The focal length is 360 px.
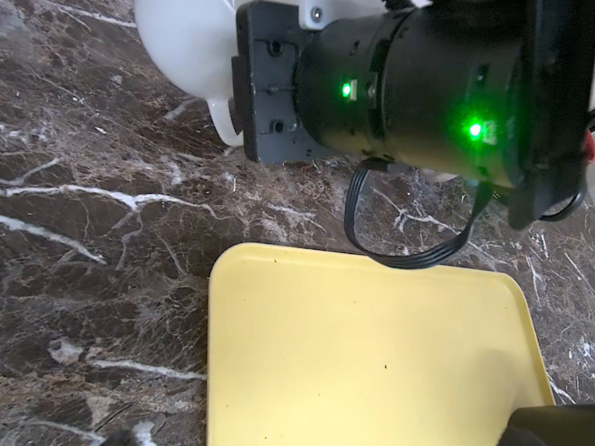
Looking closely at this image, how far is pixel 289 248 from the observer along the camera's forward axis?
0.976 feet

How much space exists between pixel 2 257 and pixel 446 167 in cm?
25.0

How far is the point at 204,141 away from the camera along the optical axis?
1.062ft

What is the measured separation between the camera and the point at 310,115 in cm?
17.7

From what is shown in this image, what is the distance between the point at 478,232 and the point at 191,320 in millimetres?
375

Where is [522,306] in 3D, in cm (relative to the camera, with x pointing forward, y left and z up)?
(41.8, -27.4, -9.6)

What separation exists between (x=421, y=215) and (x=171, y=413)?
0.320m

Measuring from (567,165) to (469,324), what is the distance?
30.4cm

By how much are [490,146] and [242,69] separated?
0.113 m

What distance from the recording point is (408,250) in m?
0.384

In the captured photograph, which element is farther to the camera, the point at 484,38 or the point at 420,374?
the point at 420,374

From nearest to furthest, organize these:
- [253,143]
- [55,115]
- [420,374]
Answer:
[253,143] < [55,115] < [420,374]

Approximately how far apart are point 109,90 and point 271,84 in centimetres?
19.2

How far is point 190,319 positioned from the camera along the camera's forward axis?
256 millimetres

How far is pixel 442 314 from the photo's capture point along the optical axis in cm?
36.2

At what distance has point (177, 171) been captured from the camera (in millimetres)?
301

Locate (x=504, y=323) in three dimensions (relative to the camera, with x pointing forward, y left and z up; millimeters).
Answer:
(402, -244, -110)

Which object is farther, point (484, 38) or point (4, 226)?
point (4, 226)

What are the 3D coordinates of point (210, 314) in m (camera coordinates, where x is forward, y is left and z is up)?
(0.248, 0.059, -0.060)

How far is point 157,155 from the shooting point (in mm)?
299

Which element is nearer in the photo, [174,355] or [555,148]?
[555,148]

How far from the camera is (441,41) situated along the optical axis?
11.7 centimetres

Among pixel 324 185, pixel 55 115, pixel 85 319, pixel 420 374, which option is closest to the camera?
pixel 85 319
